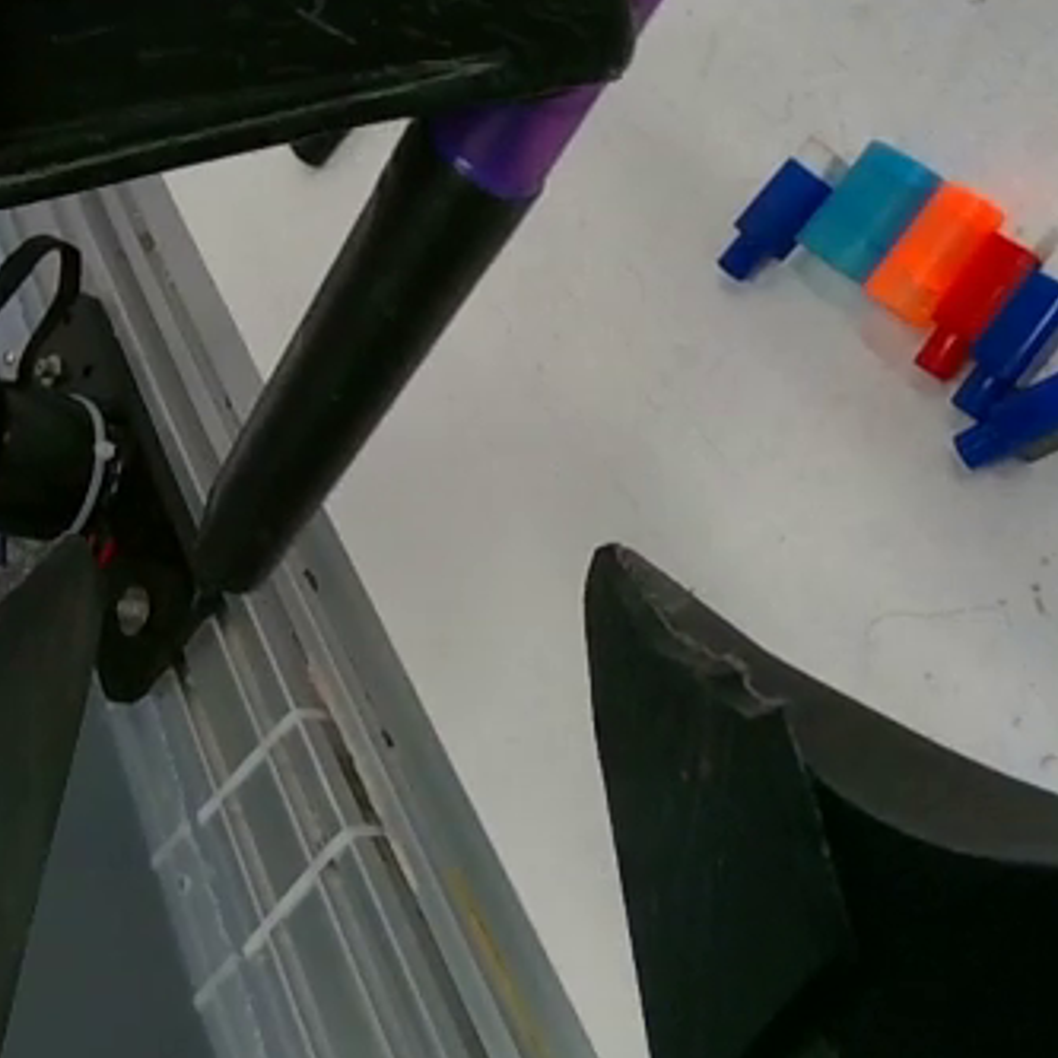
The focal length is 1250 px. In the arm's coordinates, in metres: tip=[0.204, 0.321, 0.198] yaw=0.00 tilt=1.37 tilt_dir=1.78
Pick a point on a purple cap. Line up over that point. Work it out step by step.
Purple cap: at (500, 147)
Spot straight below the gripper: (952, 748)
Gap right in the picture ≈ 0.035 m (measured parallel to the ground, though from here the point appears left of the landing spot)
Gap up in the picture ≈ 0.039 m
Picture right, in the arm's axes = (cos(yaw), sin(yaw)) = (cos(0.00), sin(0.00)) = (1.000, 0.000)
Picture up, in the arm's axes = (-sin(yaw), cos(yaw)) = (0.000, 1.000)
Move = gap right · picture right + gap up · picture up = 0.035 · (1.000, 0.000) + 0.039 · (0.000, 1.000) = (0.035, 0.039) m
Goal = tip + move = (0.204, 0.321) + (0.035, 0.039) = (0.239, 0.360) m
Distance to move = √(0.035² + 0.039²) = 0.052 m
Lined up already (within 0.02 m)? 0.052 ≥ 0.02, so no
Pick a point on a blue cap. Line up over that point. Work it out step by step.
Blue cap: at (888, 185)
Spot straight below the gripper: (952, 748)
Gap right in the picture ≈ 0.014 m (measured parallel to the ground, though from here the point appears left of the landing spot)
Gap up in the picture ≈ 0.128 m
Picture right, in the arm's axes = (cos(yaw), sin(yaw)) = (cos(0.00), sin(0.00)) = (1.000, 0.000)
Picture up, in the arm's axes = (-sin(yaw), cos(yaw)) = (0.000, 1.000)
Move = gap right · picture right + gap up · picture up = 0.014 · (1.000, 0.000) + 0.128 · (0.000, 1.000) = (0.014, 0.128) m
Goal = tip + move = (0.204, 0.321) + (0.014, 0.128) = (0.218, 0.449) m
Distance to move = √(0.014² + 0.128²) = 0.129 m
Lined up already (within 0.02 m)? 0.129 ≥ 0.02, so no
